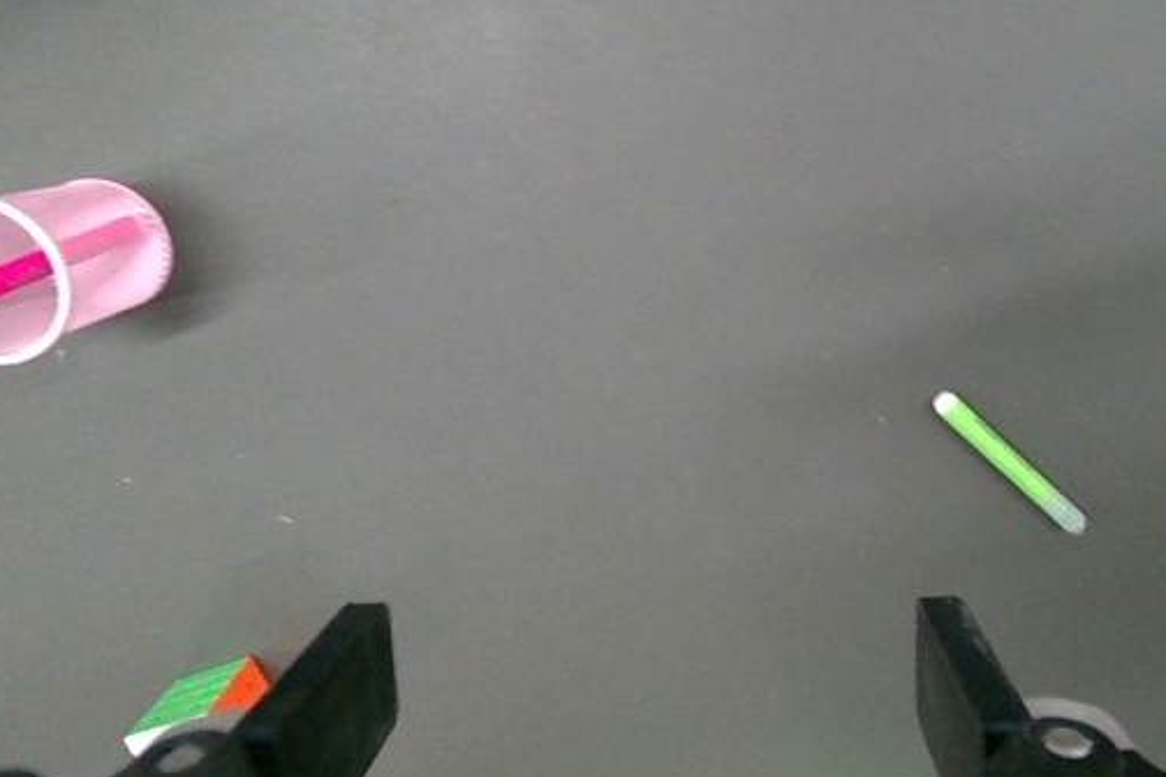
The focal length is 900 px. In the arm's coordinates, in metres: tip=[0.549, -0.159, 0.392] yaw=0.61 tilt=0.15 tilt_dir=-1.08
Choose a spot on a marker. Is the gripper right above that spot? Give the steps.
Marker: at (952, 408)
Spot straight below the gripper: (708, 270)
Offset right in the picture ≈ 0.150 m
Offset up in the picture ≈ -0.088 m
Picture right, in the arm's axes = (cos(yaw), sin(yaw)) = (cos(0.61), sin(0.61)) = (0.820, 0.573)
Picture up, in the arm's axes = (-sin(yaw), cos(yaw)) = (-0.573, 0.820)
Move = offset right × picture right + offset up × picture up = 0.150 × (0.820, 0.573) + (-0.088) × (-0.573, 0.820) = (0.173, 0.014) m
Target = tip + move = (0.549, -0.159) + (0.173, 0.014) = (0.722, -0.145) m
Distance to move = √(0.173² + 0.014²) = 0.174 m
Lined up (within 0.02 m)? 0.174 ≥ 0.02, so no
